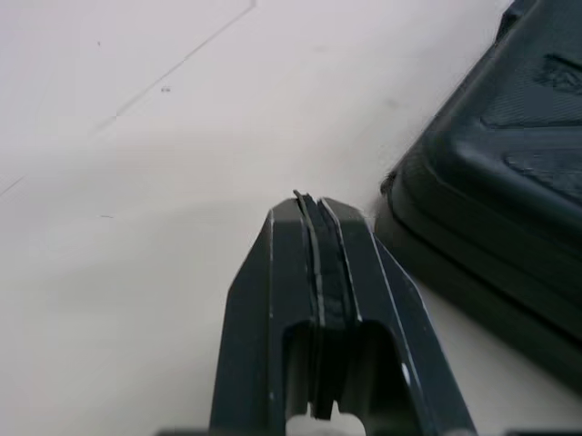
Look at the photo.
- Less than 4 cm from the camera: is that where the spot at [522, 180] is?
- no
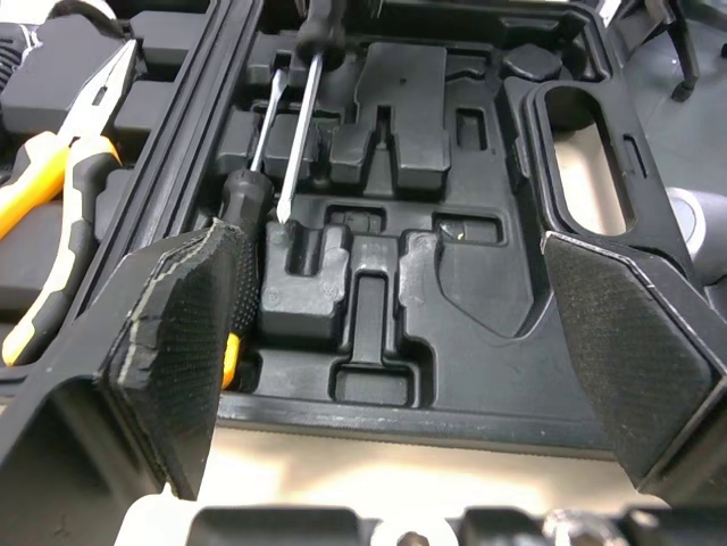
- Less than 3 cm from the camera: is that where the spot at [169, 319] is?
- no
